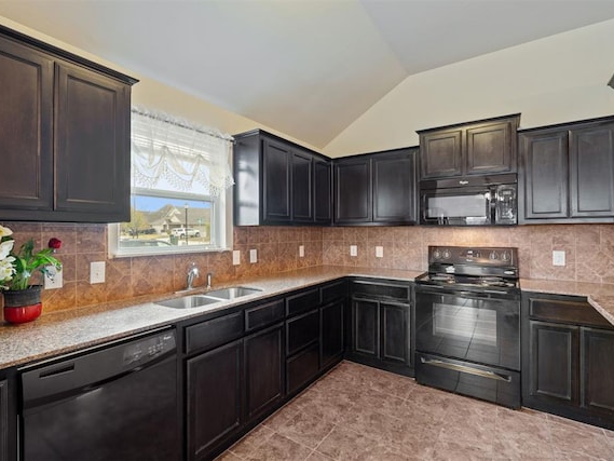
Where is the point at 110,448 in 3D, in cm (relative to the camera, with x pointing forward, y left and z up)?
(145, 92, -101)

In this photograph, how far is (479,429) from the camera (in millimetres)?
2370

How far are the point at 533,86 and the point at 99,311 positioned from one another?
4.13m

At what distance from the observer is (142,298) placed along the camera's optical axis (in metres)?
2.19

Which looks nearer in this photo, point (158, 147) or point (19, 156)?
point (19, 156)

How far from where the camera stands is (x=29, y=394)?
1.20m

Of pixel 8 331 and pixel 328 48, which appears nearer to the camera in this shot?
pixel 8 331

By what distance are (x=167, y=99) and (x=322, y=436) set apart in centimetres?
276

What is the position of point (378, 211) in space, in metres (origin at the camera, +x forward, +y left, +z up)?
(3.72, -0.82, 0.23)

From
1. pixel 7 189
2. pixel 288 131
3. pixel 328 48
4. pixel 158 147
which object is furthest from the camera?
pixel 288 131

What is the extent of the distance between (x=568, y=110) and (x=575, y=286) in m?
1.62

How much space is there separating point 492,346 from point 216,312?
2356mm

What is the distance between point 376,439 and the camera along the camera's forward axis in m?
2.22

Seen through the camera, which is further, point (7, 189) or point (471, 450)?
point (471, 450)

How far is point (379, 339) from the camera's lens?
3.32m

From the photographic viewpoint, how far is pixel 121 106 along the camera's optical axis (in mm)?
1855

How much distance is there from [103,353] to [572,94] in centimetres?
414

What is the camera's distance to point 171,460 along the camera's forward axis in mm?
1715

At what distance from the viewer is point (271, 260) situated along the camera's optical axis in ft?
11.5

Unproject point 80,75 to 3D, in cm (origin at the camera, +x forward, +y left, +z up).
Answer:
(167, 122, 84)

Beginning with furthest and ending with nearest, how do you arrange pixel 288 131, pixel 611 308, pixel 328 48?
pixel 288 131 → pixel 328 48 → pixel 611 308

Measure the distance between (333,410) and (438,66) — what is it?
11.9 ft

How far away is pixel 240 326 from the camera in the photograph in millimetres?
2146
